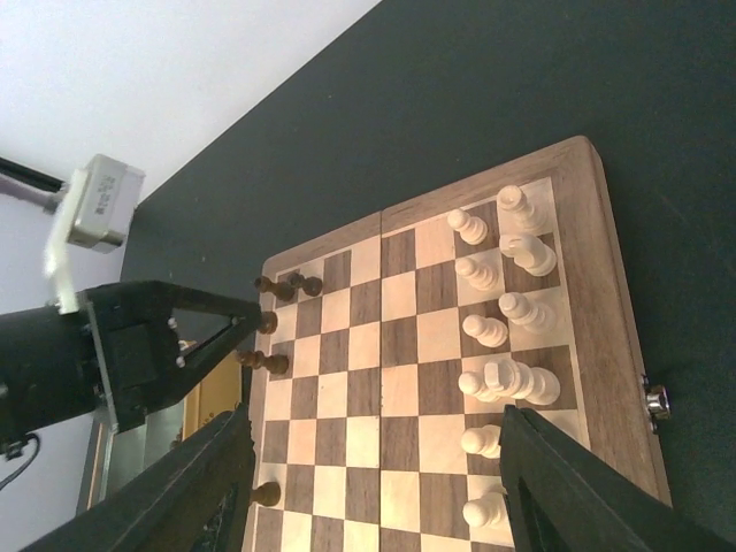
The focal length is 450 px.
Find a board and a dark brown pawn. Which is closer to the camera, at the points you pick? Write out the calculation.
Board: at (359, 428), depth ≈ 28.8 cm
Dark brown pawn: at (282, 290), depth ≈ 37.0 cm
Compare the depths: 28.8 < 37.0
Closer: board
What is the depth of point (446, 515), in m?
0.234
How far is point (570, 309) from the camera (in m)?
0.222
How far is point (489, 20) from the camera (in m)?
0.349
